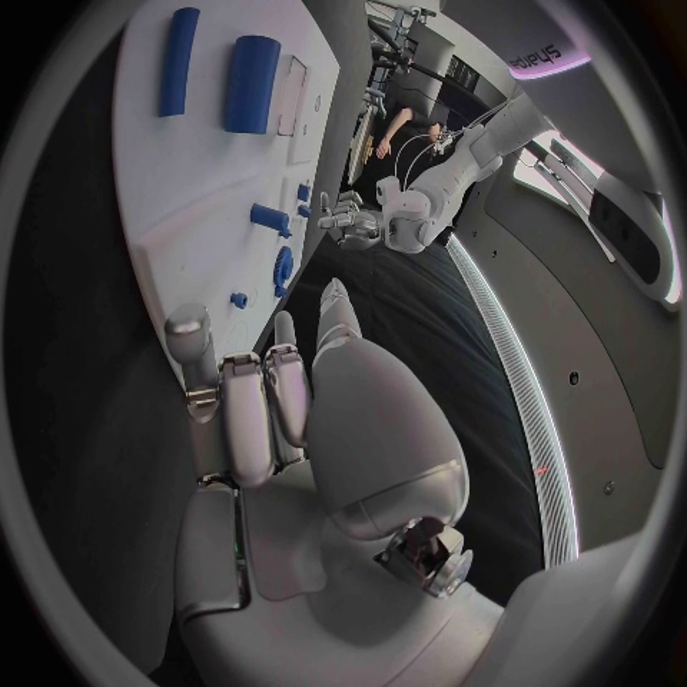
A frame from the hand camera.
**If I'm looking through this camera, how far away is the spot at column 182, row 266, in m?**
It's about 0.099 metres away.

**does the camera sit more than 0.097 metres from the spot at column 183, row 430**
yes

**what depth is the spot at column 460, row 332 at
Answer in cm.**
Maybe 140.7 centimetres.

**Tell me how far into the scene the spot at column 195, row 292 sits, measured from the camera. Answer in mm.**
It's 120 millimetres away.

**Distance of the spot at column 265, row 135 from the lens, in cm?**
I'd estimate 14.5 centimetres.

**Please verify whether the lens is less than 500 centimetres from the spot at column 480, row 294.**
yes

